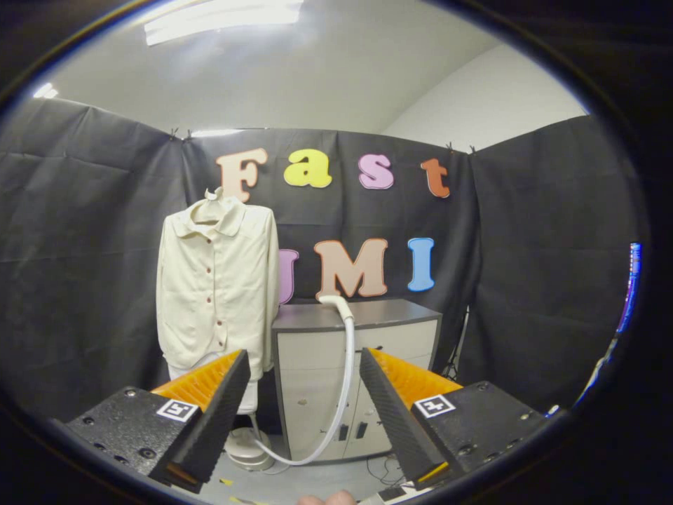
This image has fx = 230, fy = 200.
Prompt: camera to the grey cabinet distance pls
Report lengths in cm. Format: JSON
Response: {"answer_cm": 70.4}

Prompt: Where in the image do you see the cream button-up shirt, and how far from the camera (in cm)? Format: JSON
Response: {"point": [216, 280], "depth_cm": 61.9}

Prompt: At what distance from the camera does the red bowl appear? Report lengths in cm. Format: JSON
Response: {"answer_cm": null}

